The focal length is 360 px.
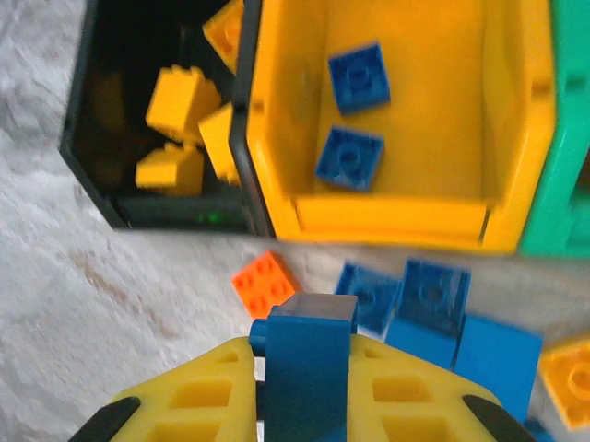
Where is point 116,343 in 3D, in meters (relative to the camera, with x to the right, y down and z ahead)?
(-0.133, 0.090, 0.265)

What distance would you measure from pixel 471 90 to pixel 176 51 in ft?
0.717

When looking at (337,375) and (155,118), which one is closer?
(337,375)

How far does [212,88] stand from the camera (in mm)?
253

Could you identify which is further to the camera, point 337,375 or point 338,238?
point 338,238

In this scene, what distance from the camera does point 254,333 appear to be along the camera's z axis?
85 millimetres

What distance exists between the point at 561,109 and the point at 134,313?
276 millimetres

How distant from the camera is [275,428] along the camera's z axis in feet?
0.262

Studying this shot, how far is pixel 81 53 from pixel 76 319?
196 mm

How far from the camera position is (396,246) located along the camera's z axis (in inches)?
8.40

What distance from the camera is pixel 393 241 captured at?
184 mm

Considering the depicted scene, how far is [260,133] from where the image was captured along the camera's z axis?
0.534 ft

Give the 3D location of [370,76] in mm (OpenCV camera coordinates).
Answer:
(43, -85, 211)

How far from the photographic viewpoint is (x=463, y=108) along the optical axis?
0.693 feet

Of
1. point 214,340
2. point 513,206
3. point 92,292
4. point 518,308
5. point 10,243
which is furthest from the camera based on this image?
point 10,243

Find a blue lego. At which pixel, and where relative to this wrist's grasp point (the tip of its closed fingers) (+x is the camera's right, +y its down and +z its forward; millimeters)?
[309, 387], offset (2, 1, -15)

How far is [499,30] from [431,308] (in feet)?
0.461

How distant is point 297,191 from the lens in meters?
0.200
